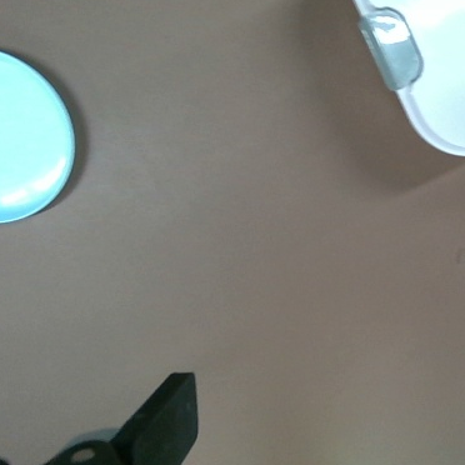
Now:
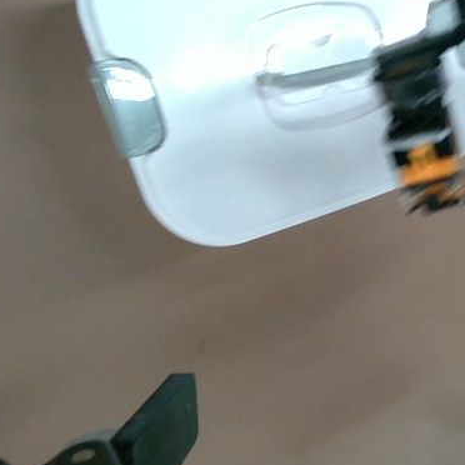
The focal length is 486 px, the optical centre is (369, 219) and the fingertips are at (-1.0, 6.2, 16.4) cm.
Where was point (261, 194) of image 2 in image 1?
out of view
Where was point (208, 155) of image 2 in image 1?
[458, 76]
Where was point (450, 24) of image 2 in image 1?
out of view
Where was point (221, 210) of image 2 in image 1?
out of view
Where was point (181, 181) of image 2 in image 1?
[439, 102]
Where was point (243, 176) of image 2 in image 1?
out of view
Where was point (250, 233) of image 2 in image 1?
out of view
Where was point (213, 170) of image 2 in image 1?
[464, 89]
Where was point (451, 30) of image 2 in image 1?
out of view
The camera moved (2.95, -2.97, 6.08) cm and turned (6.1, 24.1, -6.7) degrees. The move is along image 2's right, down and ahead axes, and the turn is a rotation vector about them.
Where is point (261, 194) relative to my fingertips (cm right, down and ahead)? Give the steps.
In image 1: out of view, so can't triangulate
Depth ≈ 38.7 cm
Right of the camera = (x − centre x) × depth ÷ focal length = (261 − 369) × 38.7 ÷ 486 = -8.6 cm
Down from the camera = (y − centre y) × depth ÷ focal length = (194 − 219) × 38.7 ÷ 486 = -2.0 cm
Offset = (right, down, depth) − fingertips = (-8.6, -2.0, 38.7) − (-1.0, 6.2, 16.4) = (-7.6, -8.2, 22.3) cm
Between the fingers? no
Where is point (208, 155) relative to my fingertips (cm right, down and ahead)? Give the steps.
In image 1: (458, 76)
Lens distortion: small
Without the rotation = (458, 76) rotated by (-6.1, -24.1, 6.7) degrees = (264, 130)
Shift in x = 264 − 208 = 56 px
Pixels from centre = 264 − 369 = -105 px
Depth = (focal length × move right − pixels from centre × move ahead) ÷ shift = (486 × 2.95 − (-105) × 6.08) ÷ 56 = (1433.7 − (-638.4)) ÷ 56 = 2072.1 ÷ 56 = 37.0 cm
Right of the camera = (x − centre x) × depth ÷ focal length = (208 − 369) × 37.0 ÷ 486 = -12.3 cm
Down from the camera = (y − centre y) × depth ÷ focal length = (155 − 219) × 37.0 ÷ 486 = -4.9 cm
Offset = (right, down, depth) − fingertips = (-12.3, -4.9, 37.0) − (-1.0, 6.2, 16.4) = (-11.3, -11.1, 20.6) cm
Between the fingers? no
